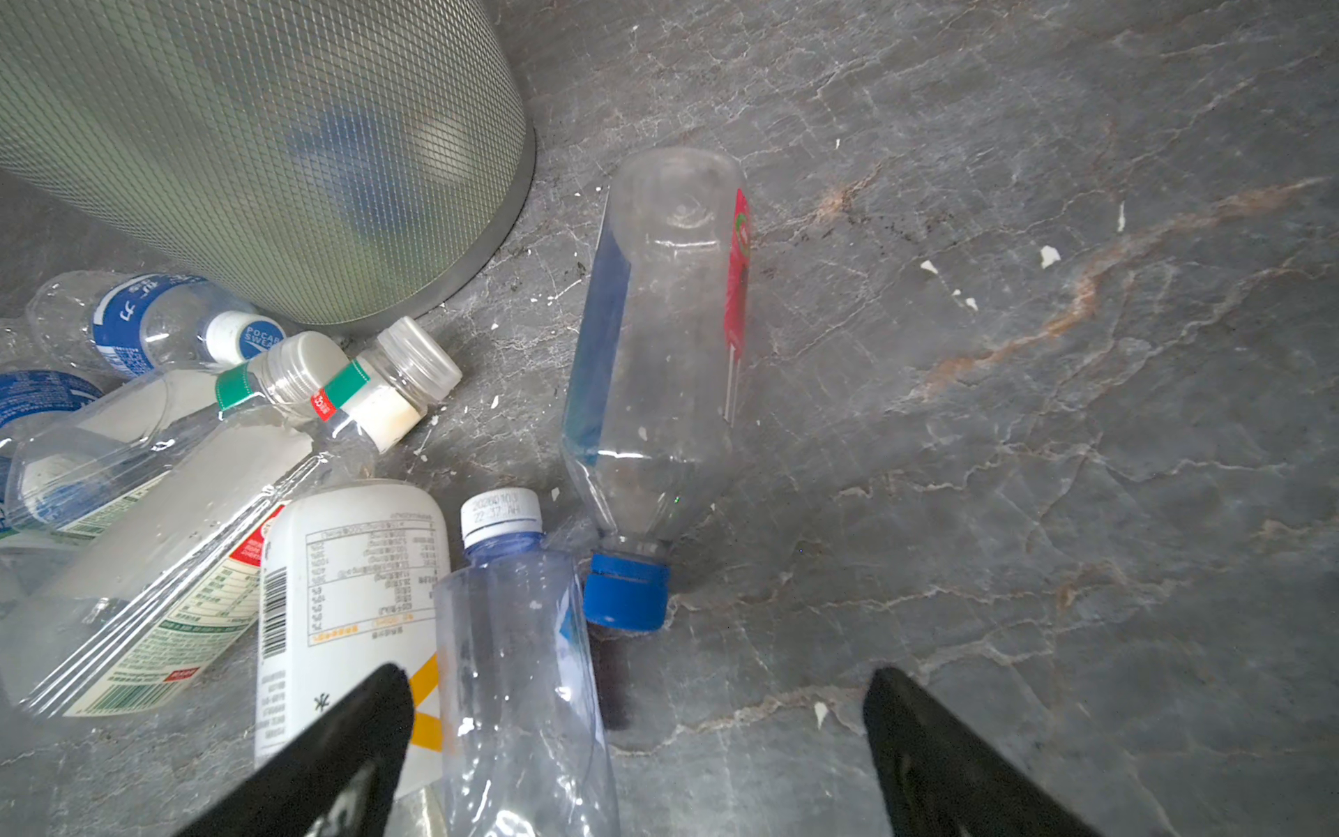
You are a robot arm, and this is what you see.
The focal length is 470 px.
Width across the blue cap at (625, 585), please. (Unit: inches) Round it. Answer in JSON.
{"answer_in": 1}
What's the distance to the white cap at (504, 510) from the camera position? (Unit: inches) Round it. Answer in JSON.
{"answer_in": 7}
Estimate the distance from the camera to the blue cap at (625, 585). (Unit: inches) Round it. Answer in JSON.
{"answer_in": 6}
